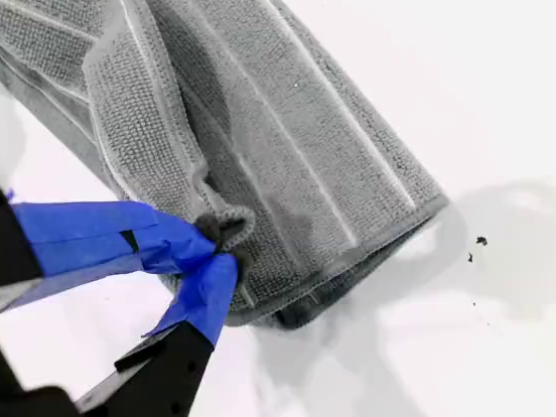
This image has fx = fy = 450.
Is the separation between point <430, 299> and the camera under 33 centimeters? yes
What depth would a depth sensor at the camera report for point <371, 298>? The depth is 20.6 centimeters.
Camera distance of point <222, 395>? I'd say 25.6 centimeters.
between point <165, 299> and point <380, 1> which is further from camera Point <165, 299> is deeper.
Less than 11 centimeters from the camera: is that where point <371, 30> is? no
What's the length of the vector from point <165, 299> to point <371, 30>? Looks like 18.0 centimeters.
